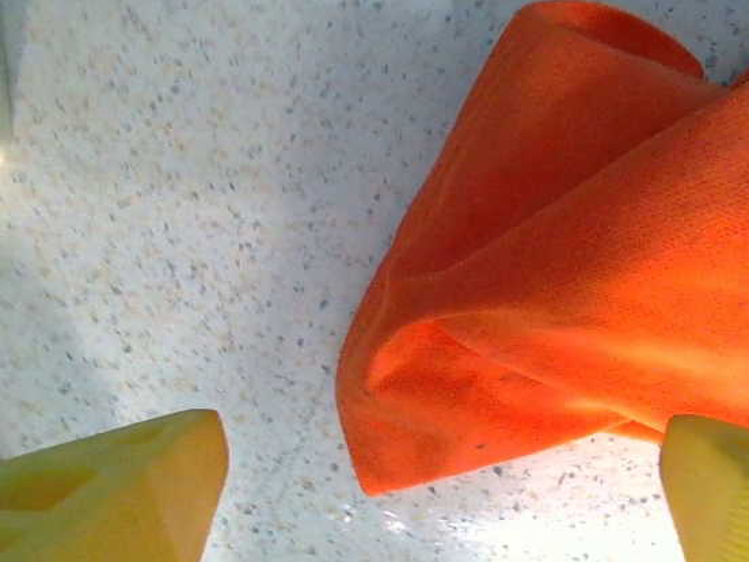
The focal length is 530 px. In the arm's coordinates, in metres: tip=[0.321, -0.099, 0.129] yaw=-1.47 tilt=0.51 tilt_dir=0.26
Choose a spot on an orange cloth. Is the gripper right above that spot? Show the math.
Orange cloth: at (552, 310)
Going straight down, the gripper lands at: (465, 357)
Error right in the image ≈ 0.026 m
Error up in the image ≈ 0.018 m
Image right, in the arm's axes = (cos(yaw), sin(yaw)) = (cos(-1.47), sin(-1.47)) = (0.101, -0.995)
Image up, in the arm's axes = (-sin(yaw), cos(yaw)) = (0.995, 0.101)
Move = error right × image right + error up × image up = 0.026 × (0.101, -0.995) + 0.018 × (0.995, 0.101) = (0.021, -0.024) m
Target = tip + move = (0.321, -0.099) + (0.021, -0.024) = (0.342, -0.123) m
Distance to move = √(0.021² + (-0.024)²) = 0.032 m
Lined up (within 0.02 m)? 0.032 ≥ 0.02, so no
